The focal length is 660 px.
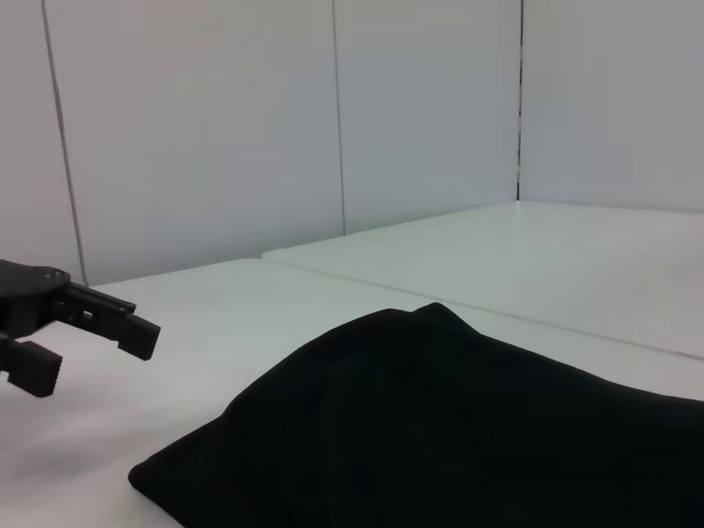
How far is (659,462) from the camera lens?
32.7 centimetres

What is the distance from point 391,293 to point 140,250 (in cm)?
35.0

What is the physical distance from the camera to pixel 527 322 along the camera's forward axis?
566 mm

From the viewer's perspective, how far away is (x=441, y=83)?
108.6 cm

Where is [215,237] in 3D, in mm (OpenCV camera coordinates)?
(-194, -39, 898)

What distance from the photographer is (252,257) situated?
3.077ft

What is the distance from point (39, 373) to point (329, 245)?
0.59m

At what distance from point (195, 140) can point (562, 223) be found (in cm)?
54.8

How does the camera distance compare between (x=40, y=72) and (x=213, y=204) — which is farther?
(x=213, y=204)

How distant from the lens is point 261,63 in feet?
2.92

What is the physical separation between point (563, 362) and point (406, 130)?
2.158ft

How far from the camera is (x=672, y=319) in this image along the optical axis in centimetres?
55.4

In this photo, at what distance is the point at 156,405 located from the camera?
16.91 inches

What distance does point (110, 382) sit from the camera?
47.2cm

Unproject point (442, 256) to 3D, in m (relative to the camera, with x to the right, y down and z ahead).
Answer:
(0.105, -0.011, 0.833)

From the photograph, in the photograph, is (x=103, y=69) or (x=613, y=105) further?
(x=613, y=105)

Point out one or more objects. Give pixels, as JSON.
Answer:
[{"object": "black shirt", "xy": [440, 430]}]

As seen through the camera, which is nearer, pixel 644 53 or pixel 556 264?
pixel 556 264
